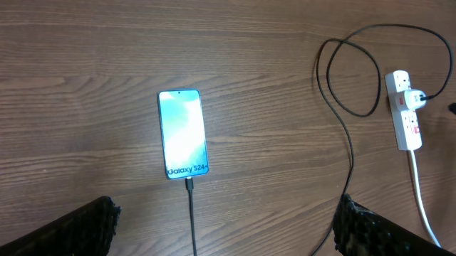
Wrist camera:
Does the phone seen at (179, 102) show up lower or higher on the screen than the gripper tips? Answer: higher
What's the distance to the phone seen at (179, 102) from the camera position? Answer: 41.5 centimeters
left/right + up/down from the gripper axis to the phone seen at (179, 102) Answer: 8.8 centimeters left, 6.8 centimeters down
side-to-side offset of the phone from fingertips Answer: 8.8 centimeters left
